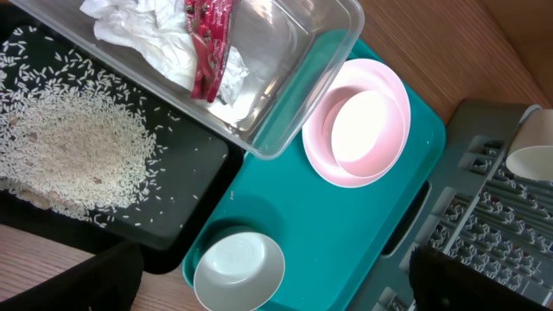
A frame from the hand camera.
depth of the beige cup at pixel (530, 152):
15.3 inches
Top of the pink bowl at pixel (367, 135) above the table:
0.8 inches
